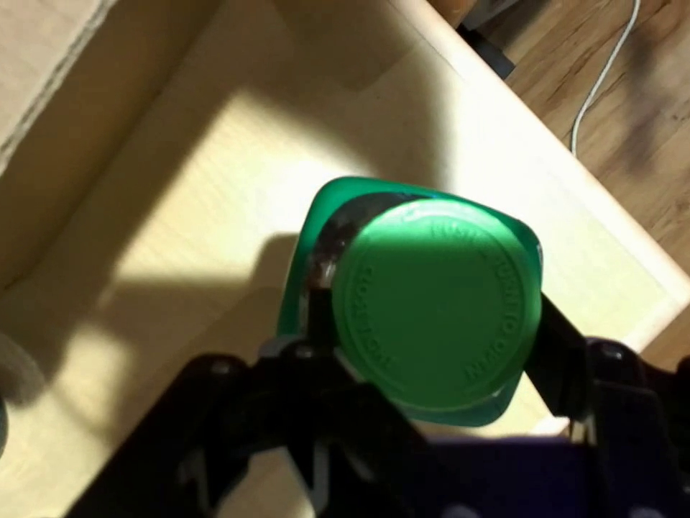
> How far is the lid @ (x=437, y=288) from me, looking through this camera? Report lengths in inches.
Estimated at 5.5 in.
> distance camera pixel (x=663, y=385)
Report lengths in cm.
That's 12.0 cm.
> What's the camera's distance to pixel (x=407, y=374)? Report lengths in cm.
I'd say 13.8 cm.
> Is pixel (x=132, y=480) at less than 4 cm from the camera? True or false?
false
